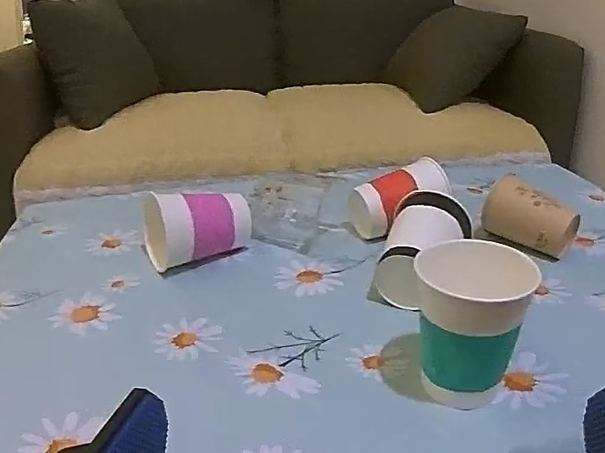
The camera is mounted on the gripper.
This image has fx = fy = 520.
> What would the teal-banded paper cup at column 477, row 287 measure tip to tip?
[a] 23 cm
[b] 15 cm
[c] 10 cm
c
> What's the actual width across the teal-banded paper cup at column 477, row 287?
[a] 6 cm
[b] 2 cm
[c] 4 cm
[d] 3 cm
a
